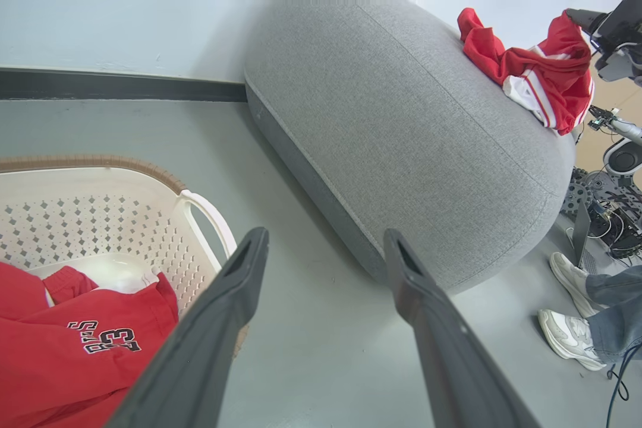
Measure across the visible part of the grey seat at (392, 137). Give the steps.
Physical span ≈ 30.3 cm
Edges: (323, 213), (466, 58)
Span in pixels = √((466 − 323)² + (213 − 58)²) = 211 px
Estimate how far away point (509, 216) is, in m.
0.331
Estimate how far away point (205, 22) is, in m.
0.462
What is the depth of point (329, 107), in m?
0.414
